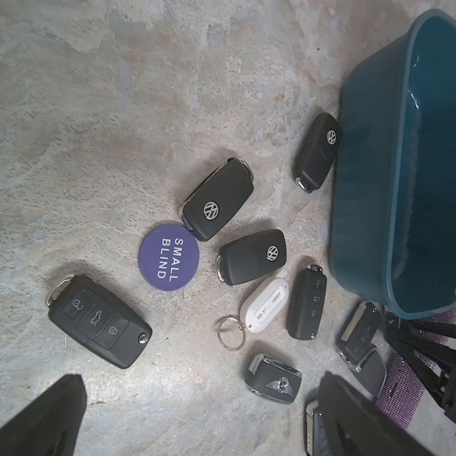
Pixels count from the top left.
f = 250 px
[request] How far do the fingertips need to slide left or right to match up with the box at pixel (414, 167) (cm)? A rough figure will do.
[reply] Right: 27 cm
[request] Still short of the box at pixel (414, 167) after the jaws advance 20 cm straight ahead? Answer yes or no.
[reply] Yes
